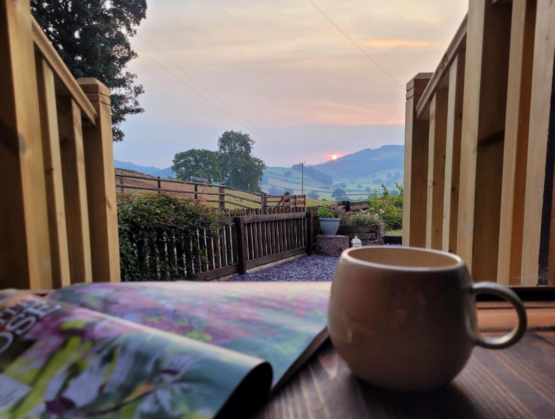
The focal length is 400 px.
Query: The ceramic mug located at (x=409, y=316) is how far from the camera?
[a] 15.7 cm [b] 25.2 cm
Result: [b] 25.2 cm
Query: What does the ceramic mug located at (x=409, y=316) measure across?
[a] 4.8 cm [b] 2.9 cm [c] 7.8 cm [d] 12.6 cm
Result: [d] 12.6 cm
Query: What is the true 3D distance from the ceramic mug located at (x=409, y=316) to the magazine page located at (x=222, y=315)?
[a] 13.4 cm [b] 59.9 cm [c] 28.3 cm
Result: [a] 13.4 cm
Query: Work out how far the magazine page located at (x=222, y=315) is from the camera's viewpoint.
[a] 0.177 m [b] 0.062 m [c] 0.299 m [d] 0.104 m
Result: [c] 0.299 m
